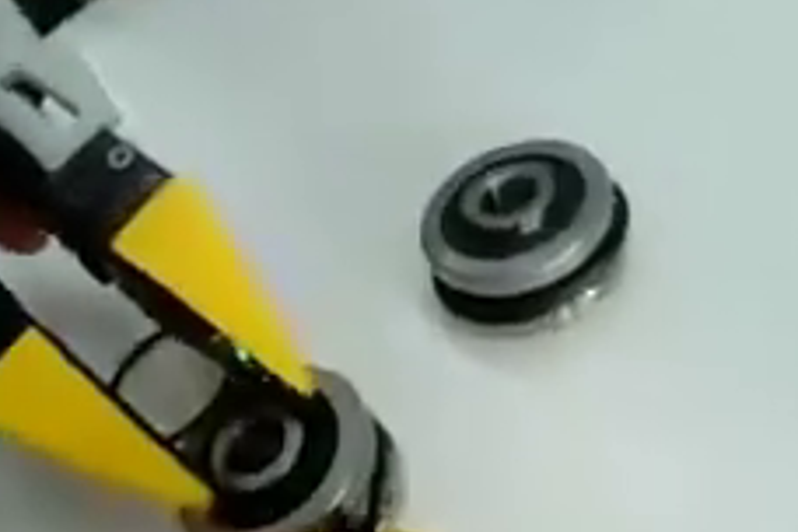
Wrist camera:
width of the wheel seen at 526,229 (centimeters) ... 4.2
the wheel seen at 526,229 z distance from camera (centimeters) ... 14.2
